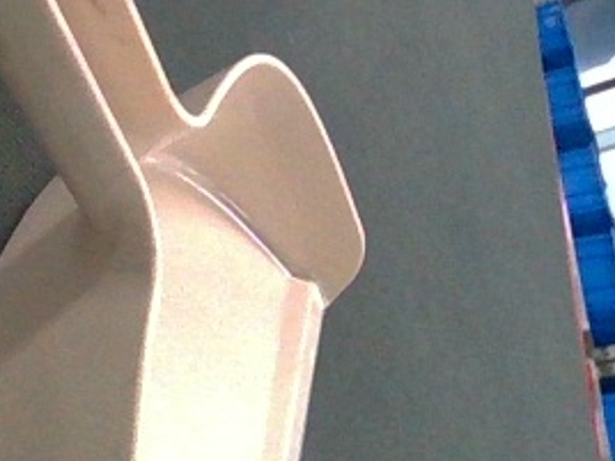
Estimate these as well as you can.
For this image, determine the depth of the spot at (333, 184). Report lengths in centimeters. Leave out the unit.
33.9
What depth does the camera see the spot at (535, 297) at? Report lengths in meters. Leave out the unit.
0.841
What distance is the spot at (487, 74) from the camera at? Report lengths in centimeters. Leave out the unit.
91.0
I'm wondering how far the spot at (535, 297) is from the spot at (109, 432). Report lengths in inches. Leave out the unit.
28.1
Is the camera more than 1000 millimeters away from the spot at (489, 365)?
nope
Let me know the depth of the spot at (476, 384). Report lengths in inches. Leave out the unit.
24.0
